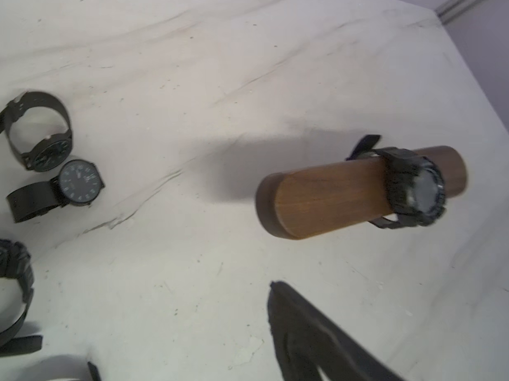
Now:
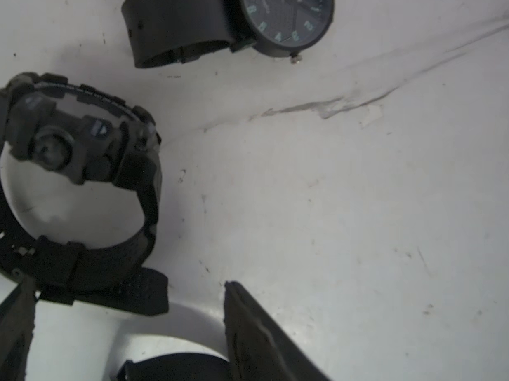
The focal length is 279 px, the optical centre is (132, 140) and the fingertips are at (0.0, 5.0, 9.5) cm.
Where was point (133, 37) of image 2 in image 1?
[12, 210]
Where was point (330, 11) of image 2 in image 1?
[101, 183]
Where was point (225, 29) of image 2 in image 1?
[55, 200]
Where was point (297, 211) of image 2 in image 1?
[107, 278]
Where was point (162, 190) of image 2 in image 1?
[36, 285]
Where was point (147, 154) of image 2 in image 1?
[20, 260]
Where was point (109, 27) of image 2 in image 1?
[0, 205]
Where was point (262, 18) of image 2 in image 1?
[71, 191]
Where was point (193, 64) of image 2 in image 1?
[45, 215]
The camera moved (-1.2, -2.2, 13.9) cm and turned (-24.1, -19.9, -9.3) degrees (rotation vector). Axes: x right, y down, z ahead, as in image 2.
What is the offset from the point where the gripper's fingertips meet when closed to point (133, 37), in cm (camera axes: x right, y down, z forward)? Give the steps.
Match in image 1: (12, 210)
Lens distortion: small, but non-square pixels can throw off triangulation
Depth ~ 9.6 cm
Right of the camera ~ 0.0 cm
Down from the camera ~ -3.3 cm
From the fingertips = (right, down, depth) - fingertips = (0.0, -3.3, 9.6) - (0.0, 5.0, 9.5) = (0.0, -8.3, 0.1) cm
Between the fingers? no
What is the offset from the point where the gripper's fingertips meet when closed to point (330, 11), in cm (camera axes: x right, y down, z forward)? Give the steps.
Match in image 1: (101, 183)
Lens distortion: small
Corrected for the turn = (101, 183) rotated by (24.1, 19.9, 9.3) degrees = (204, 65)
Parallax in x = 204 - 330 = -126 px
Pixels from centre = 204 - 132 = 72 px
Depth = (focal length * move right - pixels from centre * move ahead) / parallax = (279 * (-1.2) - 72 * 13.9) / (-126) = (-334.8 - 1000.8) / (-126) = -1335.6 / (-126) = 10.6 cm
Right of the camera ~ 7.6 cm
Down from the camera ~ -4.6 cm
From the fingertips = (right, down, depth) - fingertips = (7.6, -4.6, 10.6) - (0.0, 5.0, 9.5) = (7.6, -9.6, 1.1) cm
Between the fingers? no
